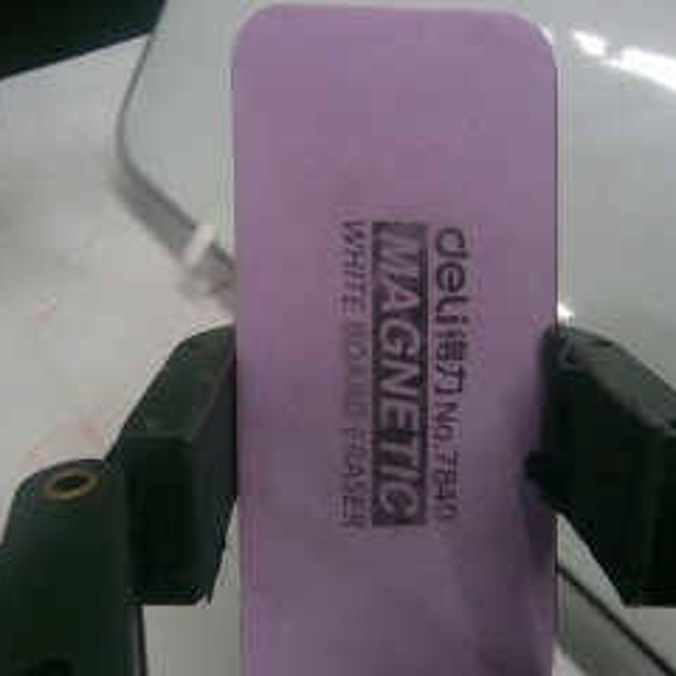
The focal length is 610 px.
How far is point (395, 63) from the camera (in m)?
0.091
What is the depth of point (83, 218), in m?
0.356
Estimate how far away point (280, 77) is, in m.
0.091
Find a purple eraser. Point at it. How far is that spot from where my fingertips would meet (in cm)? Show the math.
Where the fingertips would meet: pixel (385, 373), depth ≈ 11.2 cm
Purple eraser: pixel (398, 232), depth ≈ 9.3 cm
Forward = object depth - fingertip depth = 9.3 - 11.2 = -1.9 cm
Right of the fingertips ≈ 0.1 cm
Down from the fingertips ≈ -2.2 cm
Total distance = sqrt(forward^2 + right^2 + down^2) = sqrt((-1.9)^2 + 0.1^2 + (-2.2)^2) = 2.9 cm
